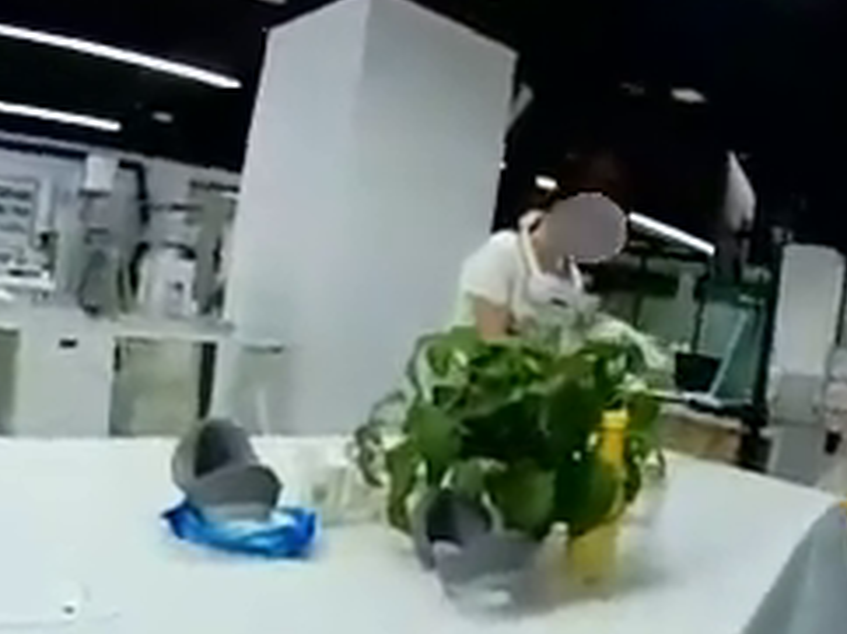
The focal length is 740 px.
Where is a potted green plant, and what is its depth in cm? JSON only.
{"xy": [495, 422], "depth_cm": 85.1}
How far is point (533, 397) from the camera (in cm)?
83.7
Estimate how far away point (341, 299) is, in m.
3.45
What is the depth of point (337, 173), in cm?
342.7
